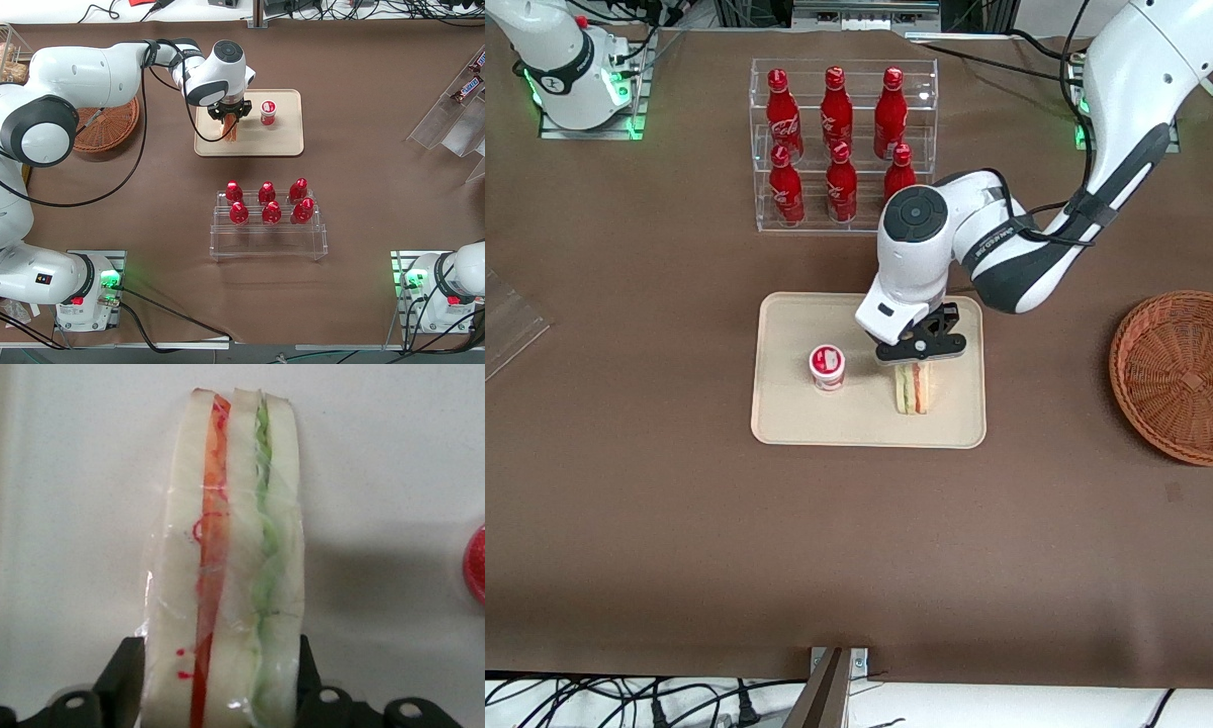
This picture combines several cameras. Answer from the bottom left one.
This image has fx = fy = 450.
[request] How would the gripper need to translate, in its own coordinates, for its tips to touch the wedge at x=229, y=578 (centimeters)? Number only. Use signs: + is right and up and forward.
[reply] (+0.8, +3.4, -3.2)
